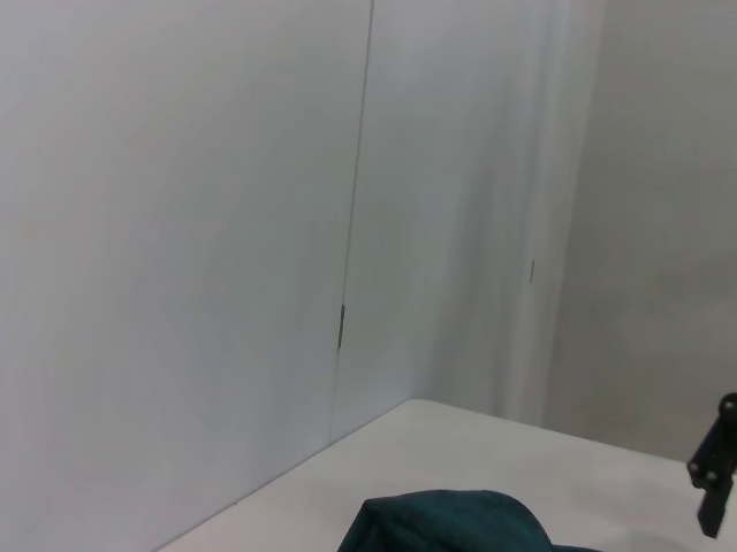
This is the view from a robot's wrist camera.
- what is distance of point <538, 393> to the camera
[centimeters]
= 164.3
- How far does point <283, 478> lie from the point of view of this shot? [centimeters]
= 61.3
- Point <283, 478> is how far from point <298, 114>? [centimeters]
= 31.1
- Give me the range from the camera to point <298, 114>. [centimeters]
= 54.7
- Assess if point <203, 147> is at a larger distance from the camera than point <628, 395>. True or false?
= false
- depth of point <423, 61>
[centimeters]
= 73.7
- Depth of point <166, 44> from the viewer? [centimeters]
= 41.2
